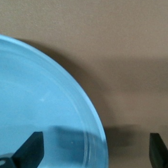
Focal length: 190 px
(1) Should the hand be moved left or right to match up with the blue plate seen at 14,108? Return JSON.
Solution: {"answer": "left"}
